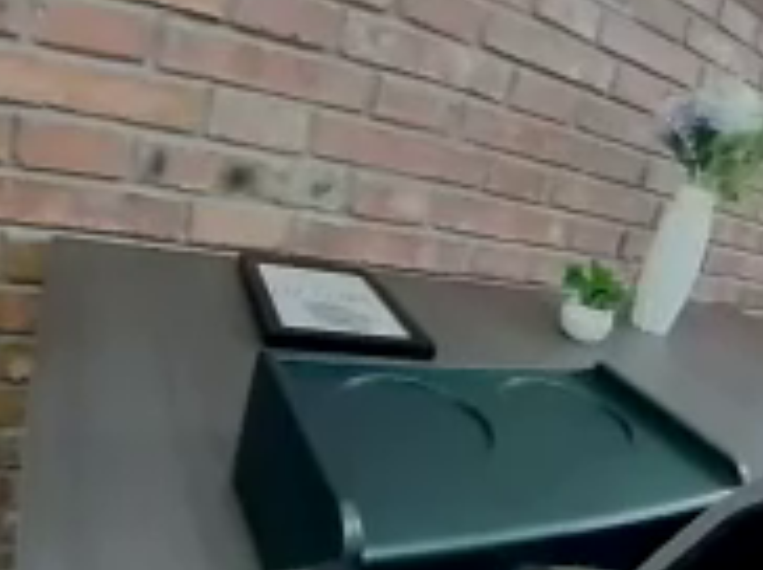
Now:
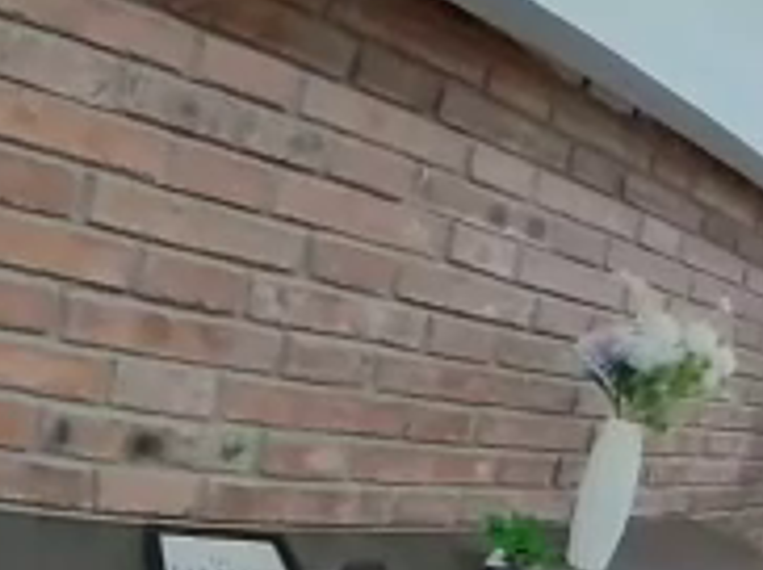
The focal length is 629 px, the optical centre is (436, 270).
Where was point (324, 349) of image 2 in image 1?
[413, 93]
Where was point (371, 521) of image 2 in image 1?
[448, 270]
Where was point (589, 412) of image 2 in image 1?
[657, 188]
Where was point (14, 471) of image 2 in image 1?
[110, 202]
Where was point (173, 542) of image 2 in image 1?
[271, 270]
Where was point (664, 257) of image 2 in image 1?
[740, 43]
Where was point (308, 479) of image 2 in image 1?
[392, 222]
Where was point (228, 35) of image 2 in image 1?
out of view
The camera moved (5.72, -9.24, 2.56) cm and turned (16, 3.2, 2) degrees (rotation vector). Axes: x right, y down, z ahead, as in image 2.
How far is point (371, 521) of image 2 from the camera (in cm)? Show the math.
In image 1: (448, 270)
Lens distortion: too large to triangulate
Depth ≈ 77.6 cm
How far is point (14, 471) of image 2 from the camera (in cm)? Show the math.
In image 1: (110, 202)
Lens distortion: too large to triangulate
Depth ≈ 54.5 cm
